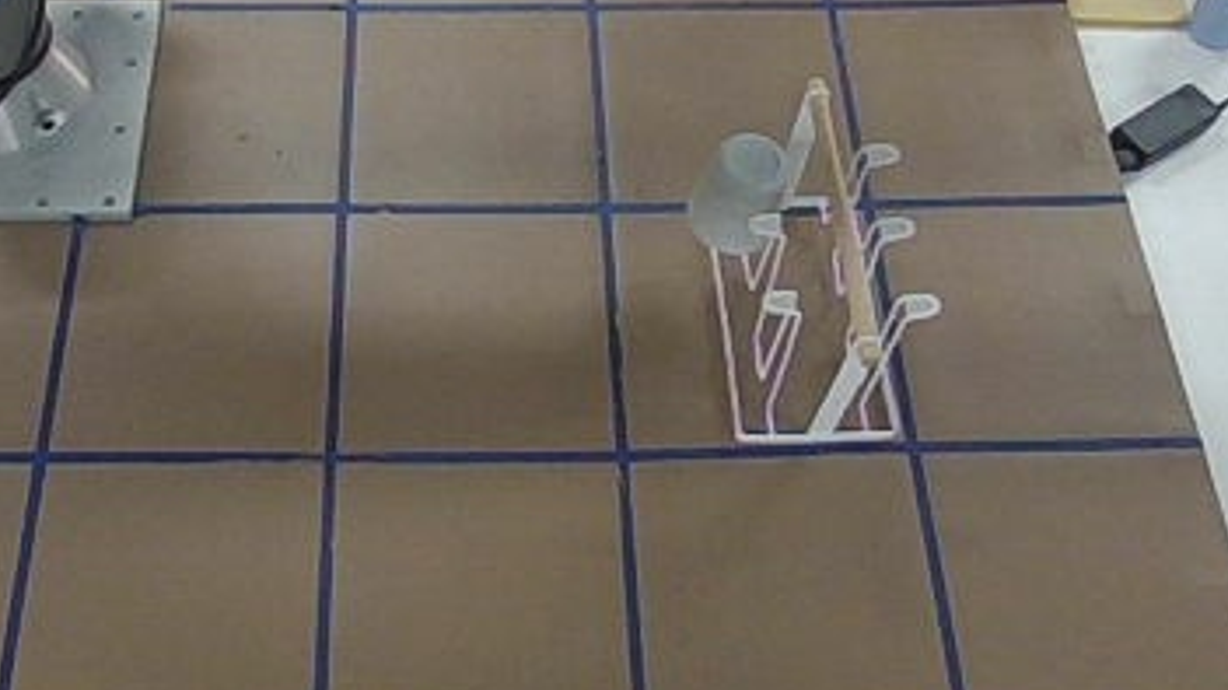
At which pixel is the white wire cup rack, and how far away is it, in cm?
(809, 327), 111.3 cm
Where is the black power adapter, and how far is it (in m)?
(1187, 110), 1.296 m
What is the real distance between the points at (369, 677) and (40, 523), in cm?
29.4
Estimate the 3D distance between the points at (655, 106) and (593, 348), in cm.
26.2
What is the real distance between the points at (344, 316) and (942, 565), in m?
0.528
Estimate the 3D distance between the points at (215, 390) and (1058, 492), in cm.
69.5
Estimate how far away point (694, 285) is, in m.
1.139
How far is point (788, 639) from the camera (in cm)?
98.3
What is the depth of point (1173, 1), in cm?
137.6
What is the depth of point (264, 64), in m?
1.261
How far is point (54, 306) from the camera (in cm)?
113.5
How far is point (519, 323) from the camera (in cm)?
112.2
